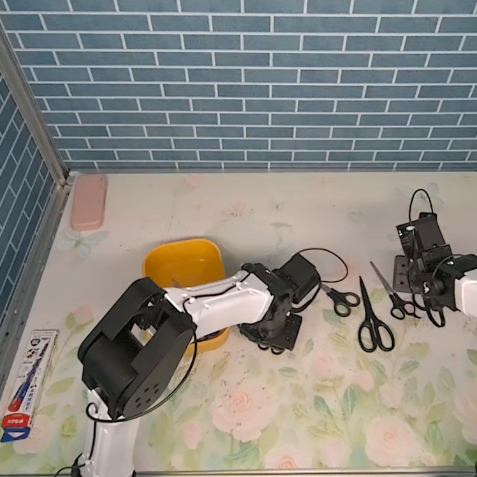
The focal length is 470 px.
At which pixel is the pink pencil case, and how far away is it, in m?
(88, 203), 1.136 m
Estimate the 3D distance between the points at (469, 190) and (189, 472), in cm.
93.0
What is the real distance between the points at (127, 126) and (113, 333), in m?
0.754
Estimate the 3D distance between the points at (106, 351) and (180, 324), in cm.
9.3
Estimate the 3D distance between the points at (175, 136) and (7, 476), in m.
0.780
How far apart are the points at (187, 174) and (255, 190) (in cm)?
18.8
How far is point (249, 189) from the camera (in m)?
1.225
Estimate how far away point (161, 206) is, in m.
1.167
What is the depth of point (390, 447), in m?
0.817
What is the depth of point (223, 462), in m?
0.801
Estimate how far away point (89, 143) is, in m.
1.204
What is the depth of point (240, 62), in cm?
102.1
